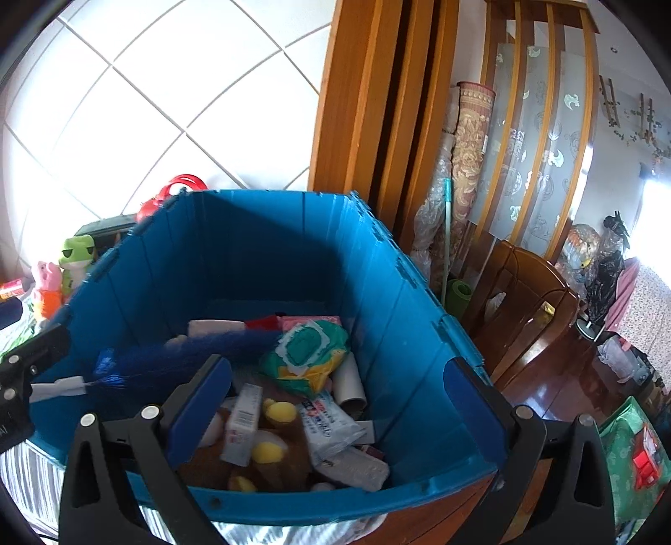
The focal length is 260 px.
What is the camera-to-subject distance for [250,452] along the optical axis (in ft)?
0.590

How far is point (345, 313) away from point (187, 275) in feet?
1.103

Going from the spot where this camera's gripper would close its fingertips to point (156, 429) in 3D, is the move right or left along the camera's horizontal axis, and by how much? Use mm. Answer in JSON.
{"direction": "left", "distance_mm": 55}

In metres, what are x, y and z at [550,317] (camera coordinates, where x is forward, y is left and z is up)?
(0.682, -0.769, -0.122)

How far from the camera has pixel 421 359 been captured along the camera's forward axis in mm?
243

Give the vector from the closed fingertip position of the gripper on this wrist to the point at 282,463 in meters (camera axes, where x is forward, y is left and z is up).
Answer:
(0.052, 0.047, -0.118)

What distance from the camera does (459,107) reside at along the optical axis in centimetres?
83.6

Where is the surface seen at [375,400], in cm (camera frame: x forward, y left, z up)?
(32.9, -5.5, -16.1)

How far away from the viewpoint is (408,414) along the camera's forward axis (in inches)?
9.77

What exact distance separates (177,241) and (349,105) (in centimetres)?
65.3

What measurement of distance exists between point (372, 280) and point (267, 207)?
0.303m

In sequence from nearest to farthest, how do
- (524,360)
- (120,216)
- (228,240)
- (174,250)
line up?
(174,250) → (228,240) → (120,216) → (524,360)

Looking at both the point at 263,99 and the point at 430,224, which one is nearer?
the point at 263,99

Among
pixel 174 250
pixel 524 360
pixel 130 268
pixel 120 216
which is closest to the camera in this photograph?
pixel 130 268

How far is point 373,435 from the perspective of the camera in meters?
0.309

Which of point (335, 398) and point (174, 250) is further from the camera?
point (174, 250)

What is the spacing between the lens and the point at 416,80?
0.656 metres

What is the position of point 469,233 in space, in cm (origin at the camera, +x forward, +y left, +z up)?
(124.6, -72.3, 27.1)

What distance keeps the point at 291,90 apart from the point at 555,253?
1.242 metres

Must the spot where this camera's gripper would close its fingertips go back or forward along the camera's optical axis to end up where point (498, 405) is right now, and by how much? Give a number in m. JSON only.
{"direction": "back", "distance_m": 0.062}

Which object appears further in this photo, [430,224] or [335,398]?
[430,224]

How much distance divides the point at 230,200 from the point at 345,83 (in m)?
0.530

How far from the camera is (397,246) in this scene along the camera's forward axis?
33.6cm

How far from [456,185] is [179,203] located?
1.067 metres

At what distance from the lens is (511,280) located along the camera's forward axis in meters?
0.817

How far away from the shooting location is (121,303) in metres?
0.242

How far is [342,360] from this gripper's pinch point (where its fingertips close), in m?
0.263
